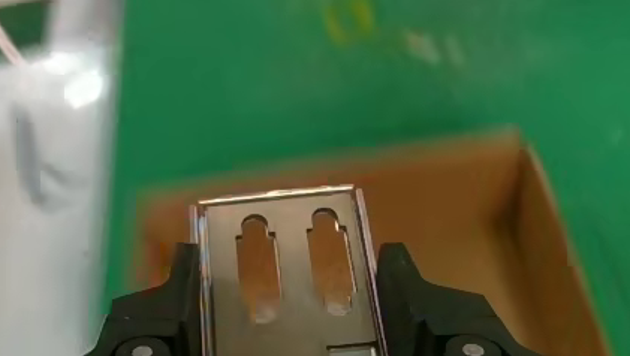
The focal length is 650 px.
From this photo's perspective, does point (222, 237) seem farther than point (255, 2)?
No

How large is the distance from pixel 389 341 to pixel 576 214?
0.219 metres

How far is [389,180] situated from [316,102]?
3.96 inches

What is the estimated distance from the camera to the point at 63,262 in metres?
0.481

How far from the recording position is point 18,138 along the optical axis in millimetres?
564

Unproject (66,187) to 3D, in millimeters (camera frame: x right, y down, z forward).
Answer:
(-206, 8, 524)

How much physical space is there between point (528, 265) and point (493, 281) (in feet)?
0.060

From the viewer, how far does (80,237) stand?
0.493m

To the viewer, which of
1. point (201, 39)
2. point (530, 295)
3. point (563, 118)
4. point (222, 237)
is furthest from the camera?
point (201, 39)

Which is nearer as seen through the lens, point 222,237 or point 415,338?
point 415,338

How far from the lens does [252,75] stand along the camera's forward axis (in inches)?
16.21

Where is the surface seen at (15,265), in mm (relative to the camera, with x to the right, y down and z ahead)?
(-235, 68, 485)

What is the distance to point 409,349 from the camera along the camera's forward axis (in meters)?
0.134

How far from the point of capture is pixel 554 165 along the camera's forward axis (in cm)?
35.3

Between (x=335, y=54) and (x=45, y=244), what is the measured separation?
0.269 metres

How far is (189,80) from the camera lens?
41.6 centimetres

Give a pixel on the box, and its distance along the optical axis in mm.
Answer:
(545, 256), 303 mm

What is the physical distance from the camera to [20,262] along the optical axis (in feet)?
1.593
